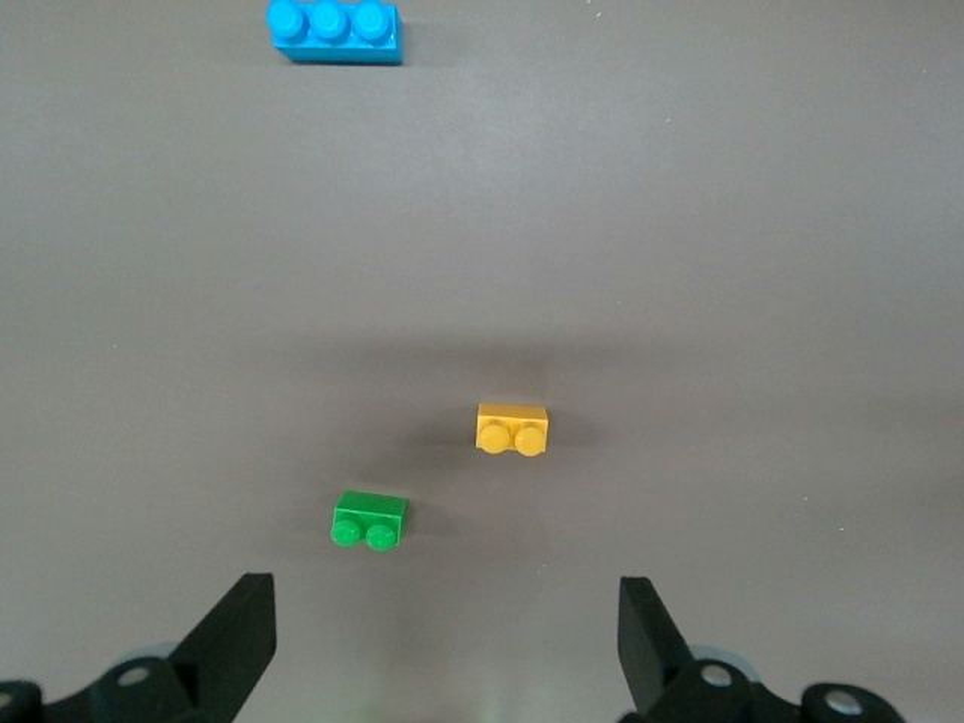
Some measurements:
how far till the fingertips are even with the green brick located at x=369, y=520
364 millimeters ahead.
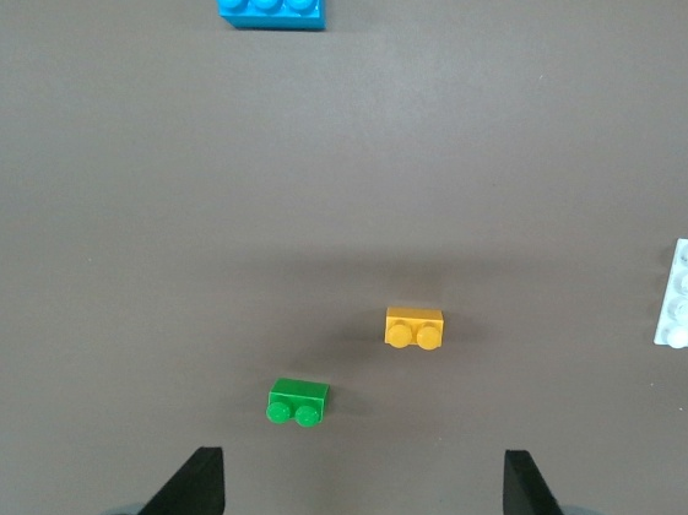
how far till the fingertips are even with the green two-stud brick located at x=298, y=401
365 millimeters ahead.
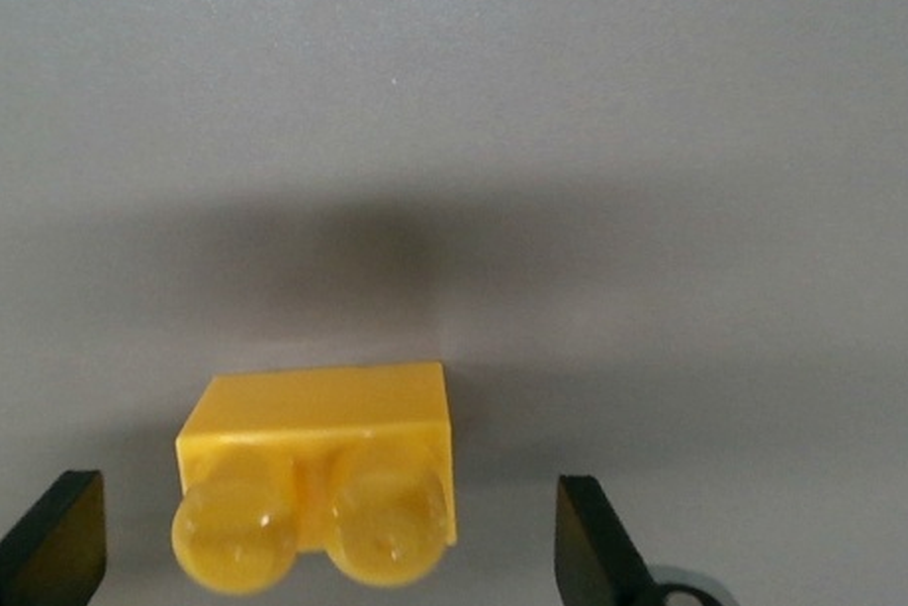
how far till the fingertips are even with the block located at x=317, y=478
5 millimeters ahead.
